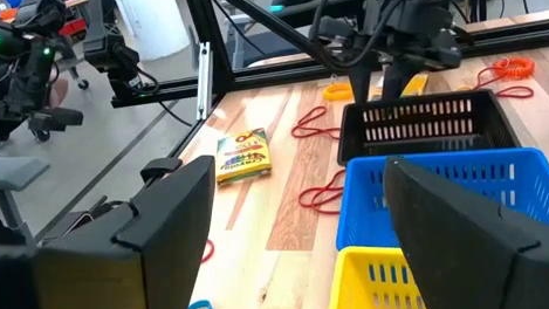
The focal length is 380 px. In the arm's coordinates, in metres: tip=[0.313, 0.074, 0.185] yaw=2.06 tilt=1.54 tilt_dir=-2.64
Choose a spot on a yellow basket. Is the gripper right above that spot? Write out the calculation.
Yellow basket: at (373, 287)
Where the gripper would land: below the picture
Offset right in the picture ≈ 0.022 m
Offset up in the picture ≈ 0.099 m
Picture right, in the arm's axes = (cos(yaw), sin(yaw)) = (cos(2.06), sin(2.06)) = (-0.470, 0.883)
Picture up, in the arm's axes = (-sin(yaw), cos(yaw)) = (-0.883, -0.470)
Move = offset right × picture right + offset up × picture up = 0.022 × (-0.470, 0.883) + 0.099 × (-0.883, -0.470) = (-0.098, -0.027) m
Target = tip + move = (0.313, 0.074) + (-0.098, -0.027) = (0.215, 0.047) m
Length of the move = √((-0.098)² + (-0.027)²) = 0.102 m
Lined up (within 0.02 m)? 0.102 ≥ 0.02, so no
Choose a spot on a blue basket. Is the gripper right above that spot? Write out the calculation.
Blue basket: at (509, 173)
Where the gripper would land: below the picture
Offset right in the picture ≈ 0.158 m
Offset up in the picture ≈ 0.178 m
Picture right, in the arm's axes = (cos(yaw), sin(yaw)) = (cos(2.06), sin(2.06)) = (-0.470, 0.883)
Picture up, in the arm's axes = (-sin(yaw), cos(yaw)) = (-0.883, -0.470)
Move = offset right × picture right + offset up × picture up = 0.158 × (-0.470, 0.883) + 0.178 × (-0.883, -0.470) = (-0.231, 0.056) m
Target = tip + move = (0.313, 0.074) + (-0.231, 0.056) = (0.082, 0.130) m
Length of the move = √((-0.231)² + 0.056²) = 0.238 m
Lined up (within 0.02 m)? 0.238 ≥ 0.02, so no
